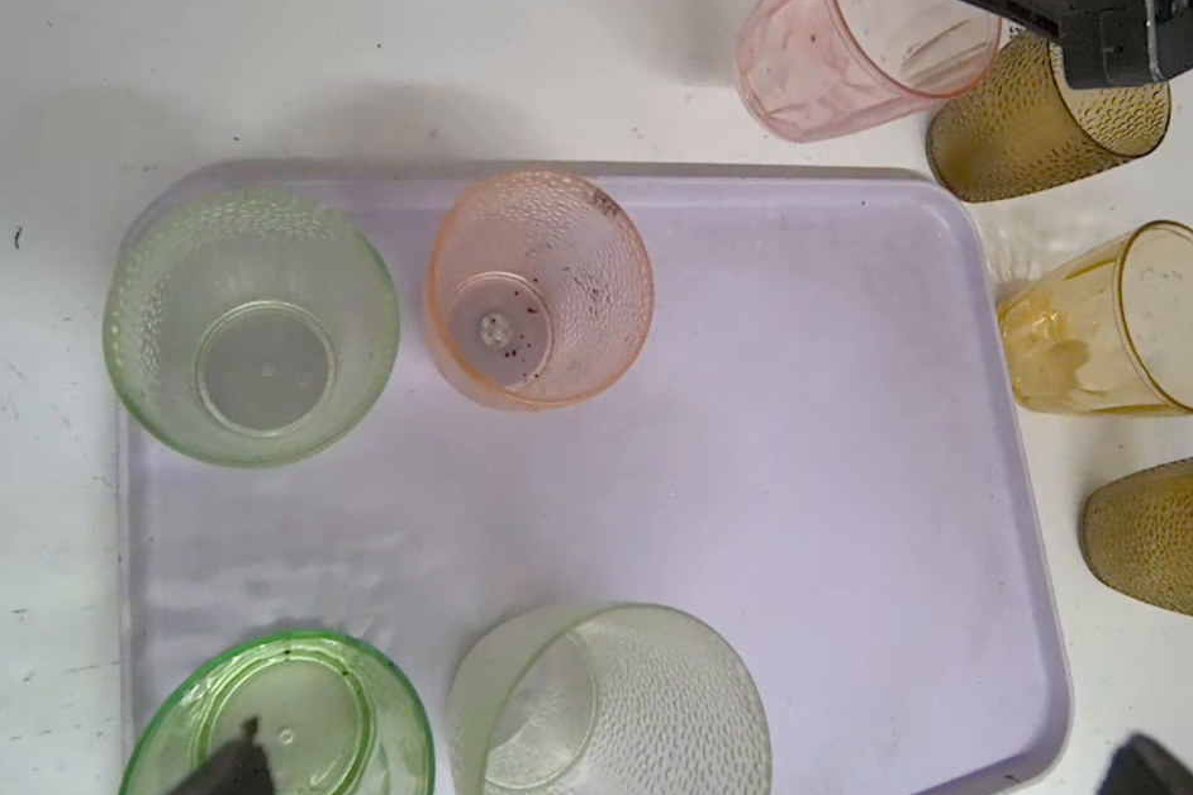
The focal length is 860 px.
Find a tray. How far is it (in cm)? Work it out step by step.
Location: (793, 488)
Edge pixels: (122, 523), (1039, 530)
Span in the image = √((1039 − 122)² + (530 − 523)²) = 917 px
True span ≈ 38.9 cm
Distance = focal length × true span ÷ span in the image = 860 × 38.9 ÷ 917 = 36.5 cm
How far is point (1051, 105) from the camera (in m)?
0.376
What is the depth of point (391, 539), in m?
0.310
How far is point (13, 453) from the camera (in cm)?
27.4
